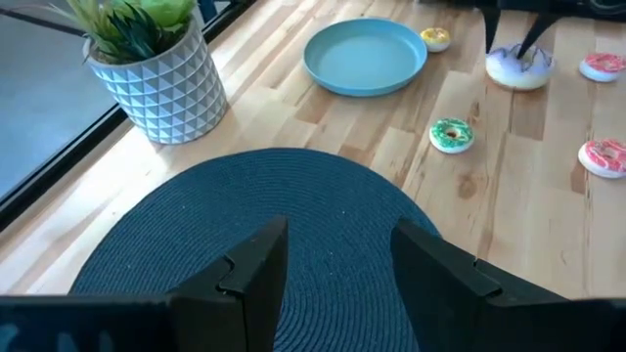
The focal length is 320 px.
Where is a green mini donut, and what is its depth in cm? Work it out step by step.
Location: (451, 133)
Endpoints: (429, 135), (472, 135)
Apparent span = 472 - 429 = 43 px
Physical span ≈ 5.0 cm
Distance from the camera = focal length × physical span / apparent span = 320 × 5.0 / 43 = 37.2 cm
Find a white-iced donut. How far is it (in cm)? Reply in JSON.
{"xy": [522, 74], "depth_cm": 42.5}
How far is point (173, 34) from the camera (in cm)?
34.4
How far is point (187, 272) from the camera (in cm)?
32.1
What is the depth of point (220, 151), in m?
0.418
